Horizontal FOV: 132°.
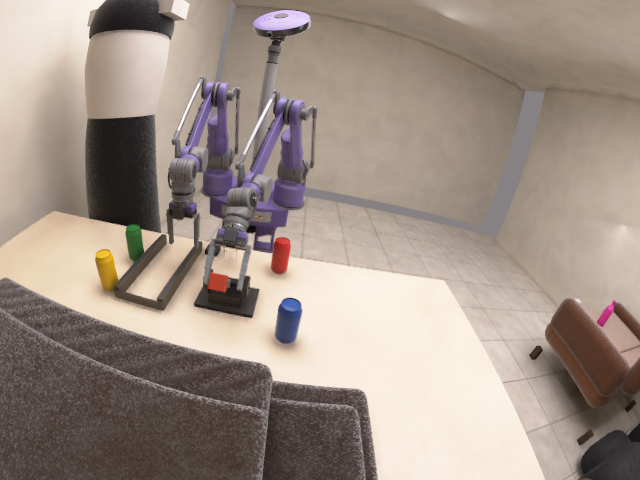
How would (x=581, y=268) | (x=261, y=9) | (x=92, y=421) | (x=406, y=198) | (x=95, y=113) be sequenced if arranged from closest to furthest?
(x=92, y=421)
(x=95, y=113)
(x=581, y=268)
(x=261, y=9)
(x=406, y=198)

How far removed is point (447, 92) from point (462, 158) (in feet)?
3.882

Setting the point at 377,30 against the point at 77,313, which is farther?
the point at 377,30

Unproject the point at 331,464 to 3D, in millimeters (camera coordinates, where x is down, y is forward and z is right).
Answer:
(333, 317, 17)

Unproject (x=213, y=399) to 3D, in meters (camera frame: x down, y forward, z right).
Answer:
(0.212, 0.308, -0.142)

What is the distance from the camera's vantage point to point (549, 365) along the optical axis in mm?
1682

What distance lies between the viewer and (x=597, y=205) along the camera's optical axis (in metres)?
2.121

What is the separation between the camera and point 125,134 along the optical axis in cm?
87.1

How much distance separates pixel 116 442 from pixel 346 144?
173.58 inches

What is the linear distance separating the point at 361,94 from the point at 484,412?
4.246m

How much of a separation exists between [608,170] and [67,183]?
4990mm

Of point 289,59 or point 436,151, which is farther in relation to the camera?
point 436,151

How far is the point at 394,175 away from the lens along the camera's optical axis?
4.432 meters

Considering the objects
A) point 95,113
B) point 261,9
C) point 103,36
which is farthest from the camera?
point 261,9

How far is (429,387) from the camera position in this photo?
604 millimetres

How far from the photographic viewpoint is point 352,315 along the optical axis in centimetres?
81.4

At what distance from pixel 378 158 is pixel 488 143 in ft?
6.929

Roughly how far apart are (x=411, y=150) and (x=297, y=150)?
3716mm

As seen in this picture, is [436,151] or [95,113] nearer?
[95,113]

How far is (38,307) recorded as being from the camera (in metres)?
0.338

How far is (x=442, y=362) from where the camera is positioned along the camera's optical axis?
0.688 metres

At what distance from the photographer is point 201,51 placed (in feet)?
7.701

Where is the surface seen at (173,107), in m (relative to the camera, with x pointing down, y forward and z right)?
(-1.279, 2.207, -1.414)
